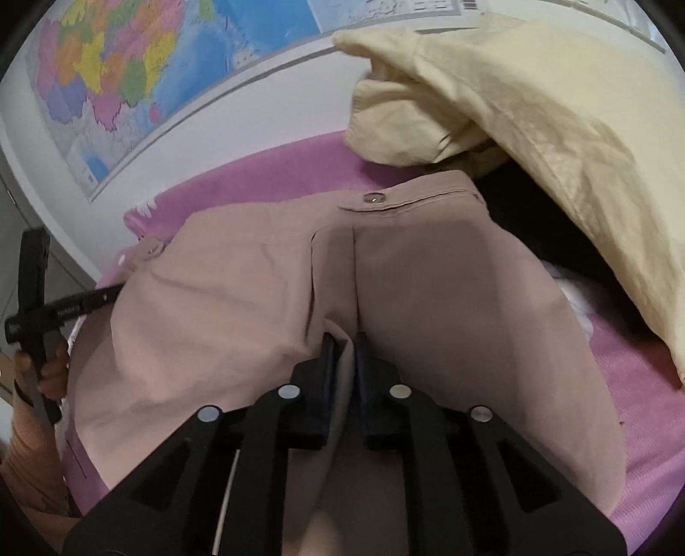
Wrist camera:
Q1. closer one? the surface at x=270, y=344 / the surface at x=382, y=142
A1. That's the surface at x=270, y=344.

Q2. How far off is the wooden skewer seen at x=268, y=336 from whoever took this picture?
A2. I don't see a wooden skewer.

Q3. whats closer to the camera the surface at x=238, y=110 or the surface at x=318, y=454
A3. The surface at x=318, y=454 is closer.

